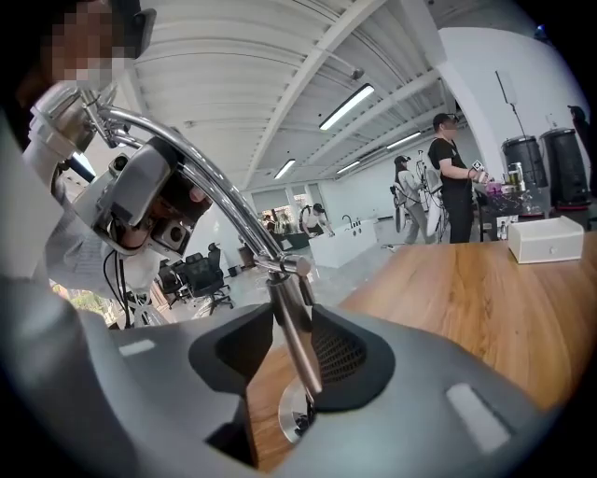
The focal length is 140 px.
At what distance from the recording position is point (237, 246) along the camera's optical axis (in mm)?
4812

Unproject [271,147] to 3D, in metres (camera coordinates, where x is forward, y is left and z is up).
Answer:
(3.286, 0.584, 2.206)

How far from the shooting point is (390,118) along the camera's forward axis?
2702 millimetres

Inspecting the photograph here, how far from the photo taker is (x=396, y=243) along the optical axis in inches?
107.16

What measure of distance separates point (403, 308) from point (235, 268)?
5040mm

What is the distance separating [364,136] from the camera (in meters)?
3.684

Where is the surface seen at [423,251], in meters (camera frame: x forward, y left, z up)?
(0.491, -0.570, -0.082)

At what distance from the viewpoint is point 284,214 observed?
18.178 feet

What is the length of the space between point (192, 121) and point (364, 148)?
5.211m

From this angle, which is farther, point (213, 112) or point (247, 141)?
point (247, 141)

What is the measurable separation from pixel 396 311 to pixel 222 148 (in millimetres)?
3585

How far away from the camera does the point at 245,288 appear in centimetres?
303.8

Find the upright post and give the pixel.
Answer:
(297, 351)

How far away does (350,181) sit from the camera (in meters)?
5.421

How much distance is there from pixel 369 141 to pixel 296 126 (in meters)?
3.071

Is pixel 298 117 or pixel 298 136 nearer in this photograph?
pixel 298 117

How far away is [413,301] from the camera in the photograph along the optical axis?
27.9cm

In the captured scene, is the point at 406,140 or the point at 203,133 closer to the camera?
the point at 203,133
